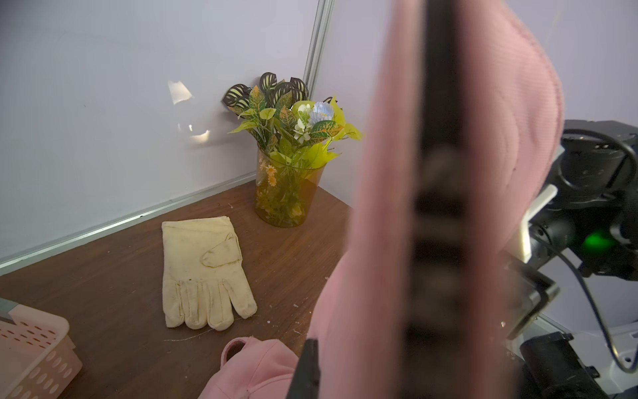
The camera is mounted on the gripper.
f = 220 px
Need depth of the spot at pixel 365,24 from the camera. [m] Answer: 0.55 metres
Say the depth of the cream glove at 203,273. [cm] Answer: 40 centimetres
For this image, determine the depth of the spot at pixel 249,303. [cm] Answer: 38 centimetres
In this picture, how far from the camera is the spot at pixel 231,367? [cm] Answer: 25 centimetres
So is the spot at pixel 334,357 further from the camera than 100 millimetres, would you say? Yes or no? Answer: no
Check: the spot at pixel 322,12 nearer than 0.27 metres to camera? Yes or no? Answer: no
